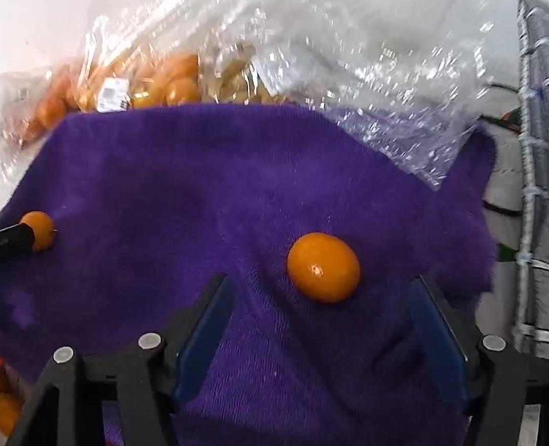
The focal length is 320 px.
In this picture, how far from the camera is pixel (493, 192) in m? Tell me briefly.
Around 0.175 metres.
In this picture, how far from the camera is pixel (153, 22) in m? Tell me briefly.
Around 0.256 metres.
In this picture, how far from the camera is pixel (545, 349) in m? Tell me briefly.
Around 0.100 metres.
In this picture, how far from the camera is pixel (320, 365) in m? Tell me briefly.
Around 0.138 metres.
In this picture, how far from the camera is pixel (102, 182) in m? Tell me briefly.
Around 0.233 metres.
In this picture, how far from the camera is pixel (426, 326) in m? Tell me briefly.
Around 0.089 metres.
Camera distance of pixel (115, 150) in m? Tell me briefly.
0.238 metres from the camera.
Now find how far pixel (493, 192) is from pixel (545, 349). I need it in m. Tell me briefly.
It's about 0.114 metres.
